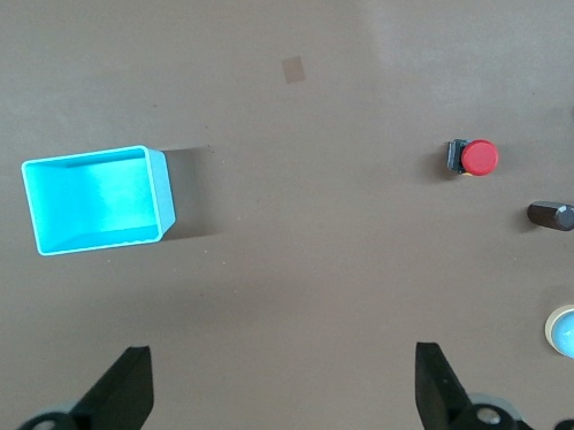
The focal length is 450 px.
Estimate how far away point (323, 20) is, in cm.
53.2
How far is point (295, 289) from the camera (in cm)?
56.9
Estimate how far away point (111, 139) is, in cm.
55.3
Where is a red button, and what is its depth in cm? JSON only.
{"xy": [480, 155], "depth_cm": 47.2}
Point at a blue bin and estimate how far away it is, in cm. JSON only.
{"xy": [99, 199], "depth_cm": 56.1}
